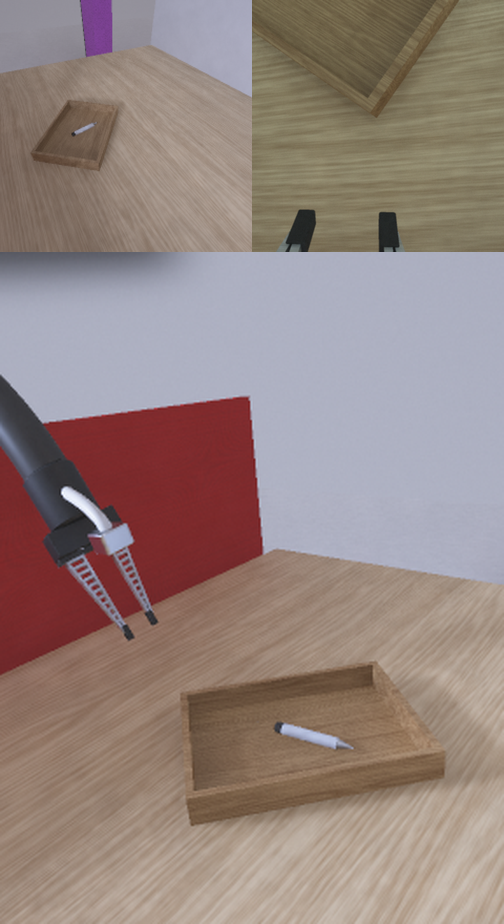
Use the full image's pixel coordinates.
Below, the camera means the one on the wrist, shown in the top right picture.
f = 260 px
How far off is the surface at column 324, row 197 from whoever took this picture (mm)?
219 mm

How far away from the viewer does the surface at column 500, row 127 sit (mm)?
205 mm

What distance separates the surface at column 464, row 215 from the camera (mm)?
202 mm

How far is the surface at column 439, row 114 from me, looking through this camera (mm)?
212 mm

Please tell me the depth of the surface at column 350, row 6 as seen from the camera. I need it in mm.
229 mm

